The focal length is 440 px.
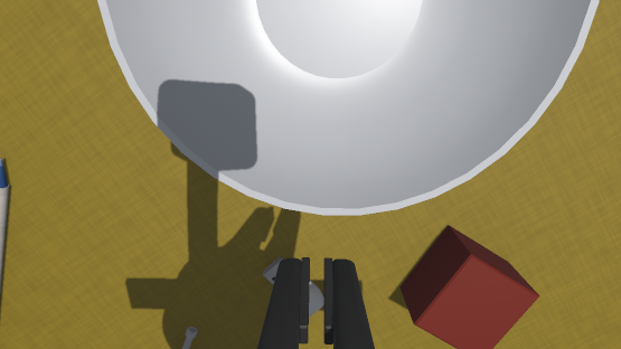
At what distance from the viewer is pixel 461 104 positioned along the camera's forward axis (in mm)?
191

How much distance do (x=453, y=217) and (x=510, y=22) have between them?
0.098 m

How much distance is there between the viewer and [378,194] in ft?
0.598

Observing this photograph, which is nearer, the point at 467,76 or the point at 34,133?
the point at 467,76

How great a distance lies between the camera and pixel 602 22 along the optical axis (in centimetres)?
20.5

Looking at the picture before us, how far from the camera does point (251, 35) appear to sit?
0.659 feet

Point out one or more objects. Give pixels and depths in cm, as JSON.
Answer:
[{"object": "bowl", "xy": [346, 77], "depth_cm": 20.7}, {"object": "block", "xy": [466, 294], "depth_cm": 20.4}]

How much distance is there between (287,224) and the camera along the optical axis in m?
0.232

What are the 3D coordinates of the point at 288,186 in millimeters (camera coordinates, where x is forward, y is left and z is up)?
(184, 9, -5)

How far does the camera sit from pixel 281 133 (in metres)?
0.199

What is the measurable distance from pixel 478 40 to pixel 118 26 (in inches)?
5.72

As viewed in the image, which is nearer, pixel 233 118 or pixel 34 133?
pixel 233 118

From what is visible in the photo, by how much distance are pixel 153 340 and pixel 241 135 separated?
14.2 cm

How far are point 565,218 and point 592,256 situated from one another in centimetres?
2.8

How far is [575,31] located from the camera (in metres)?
0.161

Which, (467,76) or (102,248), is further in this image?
(102,248)

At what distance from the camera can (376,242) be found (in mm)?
235

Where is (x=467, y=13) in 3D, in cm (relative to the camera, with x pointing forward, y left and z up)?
(19.3, -6.8, 7.0)
